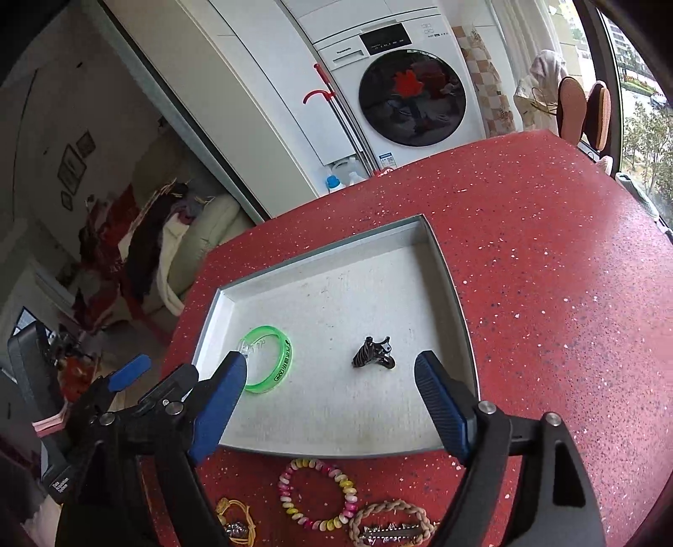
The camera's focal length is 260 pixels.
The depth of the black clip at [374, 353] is 0.203 metres.
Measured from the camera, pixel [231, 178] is 1.021 metres away.
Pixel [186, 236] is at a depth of 0.964 metres.
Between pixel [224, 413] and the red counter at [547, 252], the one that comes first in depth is pixel [224, 413].
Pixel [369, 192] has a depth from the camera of 0.385 metres.
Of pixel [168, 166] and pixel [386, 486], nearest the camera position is pixel [386, 486].
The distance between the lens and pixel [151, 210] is 1.011 metres.
